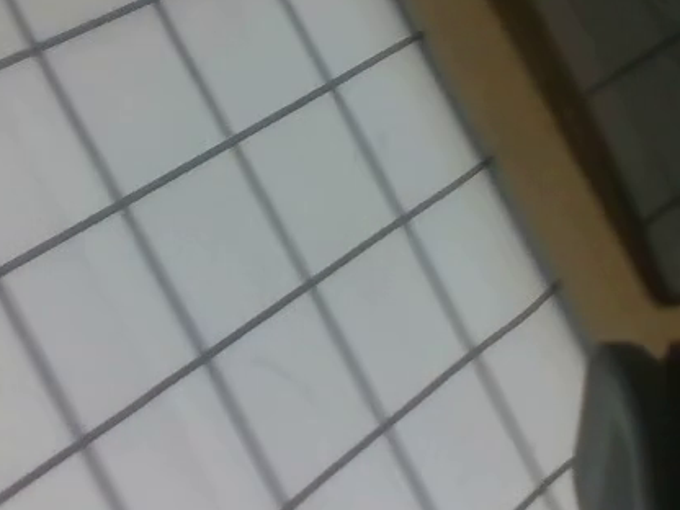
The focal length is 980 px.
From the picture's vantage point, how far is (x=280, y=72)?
307mm

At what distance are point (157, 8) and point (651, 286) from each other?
0.171m

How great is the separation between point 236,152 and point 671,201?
0.415 feet

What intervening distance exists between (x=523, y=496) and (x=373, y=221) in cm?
9.9

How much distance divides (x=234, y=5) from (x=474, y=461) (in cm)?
16.0

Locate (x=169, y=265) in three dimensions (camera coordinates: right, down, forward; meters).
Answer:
(-0.048, 0.003, 0.276)

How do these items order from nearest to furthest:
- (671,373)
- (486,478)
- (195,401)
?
(671,373) < (195,401) < (486,478)

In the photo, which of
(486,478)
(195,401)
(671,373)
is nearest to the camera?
(671,373)

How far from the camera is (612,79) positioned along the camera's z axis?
0.946 feet

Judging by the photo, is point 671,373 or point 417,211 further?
point 417,211

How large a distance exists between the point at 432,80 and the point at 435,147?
23 millimetres

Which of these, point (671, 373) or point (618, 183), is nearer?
point (671, 373)

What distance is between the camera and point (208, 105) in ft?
0.960

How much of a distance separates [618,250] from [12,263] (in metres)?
0.180

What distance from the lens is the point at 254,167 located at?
295mm

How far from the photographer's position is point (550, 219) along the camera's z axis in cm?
32.4

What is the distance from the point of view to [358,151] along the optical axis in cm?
31.5

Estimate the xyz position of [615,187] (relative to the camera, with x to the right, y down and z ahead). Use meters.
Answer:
(0.082, -0.021, 0.303)

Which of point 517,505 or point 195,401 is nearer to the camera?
point 195,401

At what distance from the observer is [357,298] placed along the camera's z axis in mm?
303

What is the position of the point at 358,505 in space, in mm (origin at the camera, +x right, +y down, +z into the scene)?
(5, 73, 290)

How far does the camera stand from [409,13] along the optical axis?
333 mm

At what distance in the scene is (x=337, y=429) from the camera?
29.1 cm
